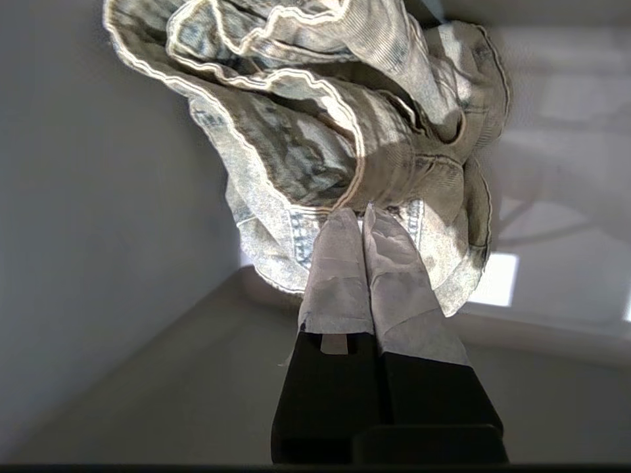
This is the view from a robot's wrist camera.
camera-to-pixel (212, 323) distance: 34 centimetres.
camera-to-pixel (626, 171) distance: 29 centimetres.
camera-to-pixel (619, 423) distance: 24 centimetres.
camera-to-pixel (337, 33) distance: 16 centimetres.
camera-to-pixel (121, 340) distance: 27 centimetres.
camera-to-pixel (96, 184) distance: 24 centimetres.
